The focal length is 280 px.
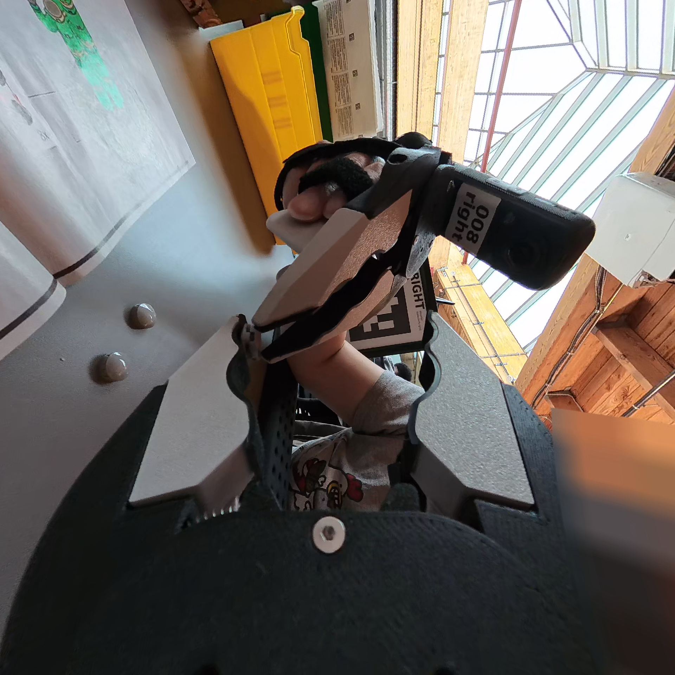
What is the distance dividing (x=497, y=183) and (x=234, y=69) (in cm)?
35.9

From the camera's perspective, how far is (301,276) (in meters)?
0.11

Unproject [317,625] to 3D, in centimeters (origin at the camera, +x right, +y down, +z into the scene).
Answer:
(-0.3, 4.1, 4.1)

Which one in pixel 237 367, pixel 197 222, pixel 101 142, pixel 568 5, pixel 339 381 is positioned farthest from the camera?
pixel 568 5

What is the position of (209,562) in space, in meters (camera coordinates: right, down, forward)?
(-0.021, 0.037, 0.047)

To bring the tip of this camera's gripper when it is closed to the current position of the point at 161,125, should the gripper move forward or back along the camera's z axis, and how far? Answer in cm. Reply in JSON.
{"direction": "forward", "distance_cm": 6.8}

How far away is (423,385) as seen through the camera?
0.11m

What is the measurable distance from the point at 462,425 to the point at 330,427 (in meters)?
0.90

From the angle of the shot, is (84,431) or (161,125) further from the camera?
(161,125)

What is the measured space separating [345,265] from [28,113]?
5.95 inches

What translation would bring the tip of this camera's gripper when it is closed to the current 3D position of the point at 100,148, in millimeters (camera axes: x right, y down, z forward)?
(-135, -94, 9)

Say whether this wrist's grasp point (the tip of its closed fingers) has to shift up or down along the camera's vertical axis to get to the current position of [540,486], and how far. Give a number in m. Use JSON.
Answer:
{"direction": "down", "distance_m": 0.046}

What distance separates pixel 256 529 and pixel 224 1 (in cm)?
43.5

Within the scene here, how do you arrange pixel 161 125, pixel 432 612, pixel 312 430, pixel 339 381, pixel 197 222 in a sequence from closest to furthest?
pixel 432 612 → pixel 161 125 → pixel 197 222 → pixel 339 381 → pixel 312 430

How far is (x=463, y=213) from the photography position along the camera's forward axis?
7.44 inches

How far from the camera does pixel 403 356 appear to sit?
4.68 m

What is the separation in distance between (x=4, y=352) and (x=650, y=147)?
10.271ft

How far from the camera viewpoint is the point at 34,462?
4.52 inches

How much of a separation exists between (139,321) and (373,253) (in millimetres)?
146

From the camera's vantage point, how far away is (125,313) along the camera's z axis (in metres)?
0.17

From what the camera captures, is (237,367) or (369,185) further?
(369,185)

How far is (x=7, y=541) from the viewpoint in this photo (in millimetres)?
104

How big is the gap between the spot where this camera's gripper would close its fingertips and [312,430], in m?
0.83

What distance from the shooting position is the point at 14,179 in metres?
0.11

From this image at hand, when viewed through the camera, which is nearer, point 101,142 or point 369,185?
point 369,185

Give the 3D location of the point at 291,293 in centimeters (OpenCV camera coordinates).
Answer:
(-1.8, -1.7, 11.3)

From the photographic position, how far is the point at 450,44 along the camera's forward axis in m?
4.68
